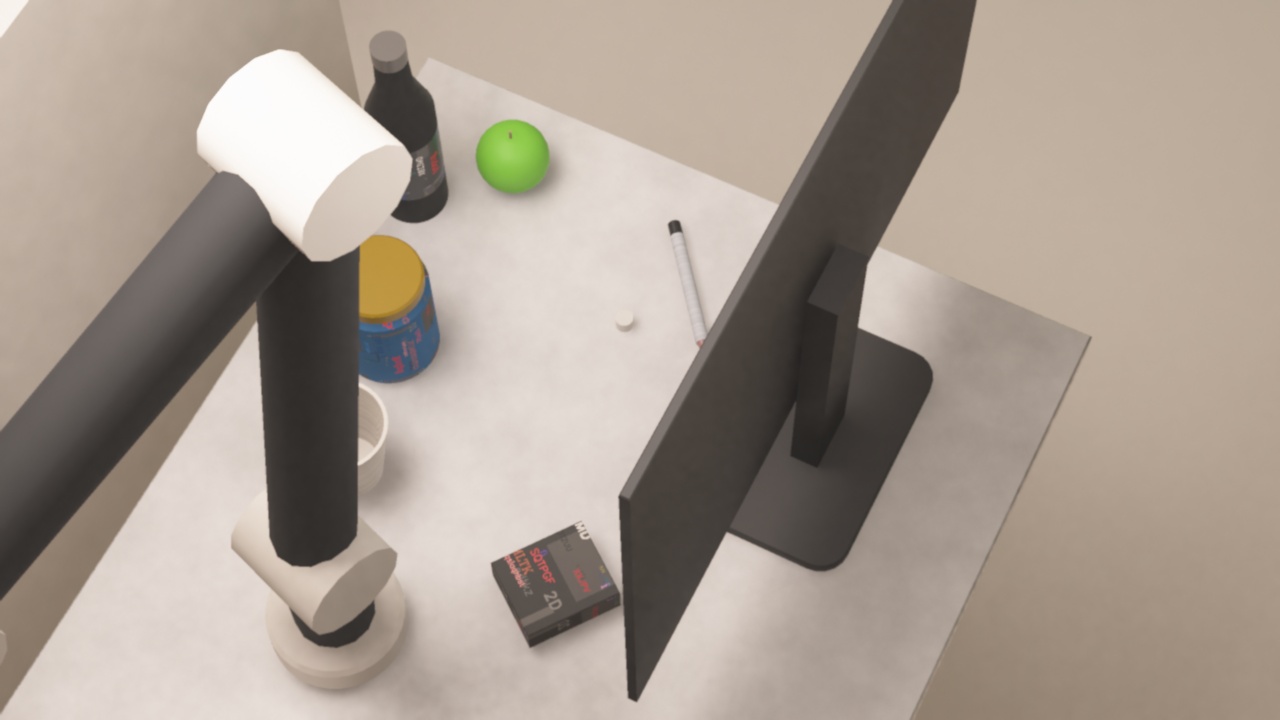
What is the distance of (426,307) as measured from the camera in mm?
1942

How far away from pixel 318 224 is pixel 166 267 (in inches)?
3.84

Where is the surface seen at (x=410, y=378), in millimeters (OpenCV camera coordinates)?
(-196, 16, 2009)

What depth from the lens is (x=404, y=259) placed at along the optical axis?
76.04 inches

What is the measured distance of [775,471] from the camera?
1.962 meters

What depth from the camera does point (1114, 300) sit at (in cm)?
288.1

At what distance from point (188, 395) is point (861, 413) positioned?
666mm

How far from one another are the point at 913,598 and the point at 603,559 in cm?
25.6

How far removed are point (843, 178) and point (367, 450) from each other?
0.531m

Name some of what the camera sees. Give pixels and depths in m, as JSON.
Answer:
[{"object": "bottle", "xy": [408, 125], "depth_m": 1.956}, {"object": "marker", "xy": [687, 281], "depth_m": 2.043}]

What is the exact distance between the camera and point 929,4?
5.571ft

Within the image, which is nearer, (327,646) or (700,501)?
(700,501)

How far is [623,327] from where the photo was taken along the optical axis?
202.6 centimetres

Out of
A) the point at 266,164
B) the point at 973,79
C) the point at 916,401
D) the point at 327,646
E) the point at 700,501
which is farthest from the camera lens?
the point at 973,79

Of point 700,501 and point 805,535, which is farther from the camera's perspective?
point 805,535

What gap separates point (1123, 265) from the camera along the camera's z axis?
2.903 metres

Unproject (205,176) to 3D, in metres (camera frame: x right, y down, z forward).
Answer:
(-0.382, -0.161, 2.071)

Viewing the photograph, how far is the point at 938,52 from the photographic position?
71.91 inches
